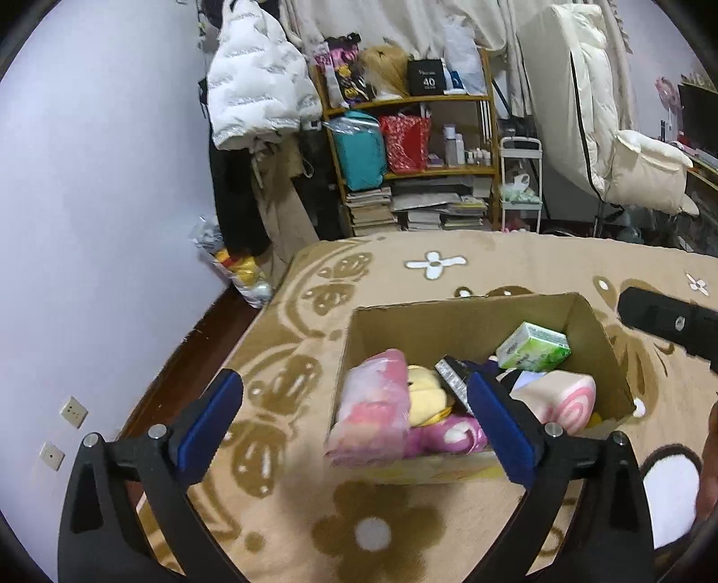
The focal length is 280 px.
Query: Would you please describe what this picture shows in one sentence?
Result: A two-jawed gripper is held over a flower-patterned beige blanket where an open box holds soft toys and small packages, with a shelf and hanging clothes in the background.
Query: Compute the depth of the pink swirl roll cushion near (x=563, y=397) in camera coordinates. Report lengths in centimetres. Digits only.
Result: 15.1
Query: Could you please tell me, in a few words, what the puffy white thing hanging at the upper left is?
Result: A white puffer jacket.
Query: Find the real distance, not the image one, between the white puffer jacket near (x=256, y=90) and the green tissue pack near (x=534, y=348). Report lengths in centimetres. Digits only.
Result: 93.8
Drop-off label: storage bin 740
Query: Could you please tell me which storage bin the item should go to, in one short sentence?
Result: It should go to storage bin 740.
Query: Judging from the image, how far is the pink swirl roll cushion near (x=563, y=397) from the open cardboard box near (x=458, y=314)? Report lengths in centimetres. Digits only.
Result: 13.0
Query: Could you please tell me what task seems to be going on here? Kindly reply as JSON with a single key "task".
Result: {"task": "handling assorted items in an open box on a bed"}
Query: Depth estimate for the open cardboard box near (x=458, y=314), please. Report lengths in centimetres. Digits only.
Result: 25.4
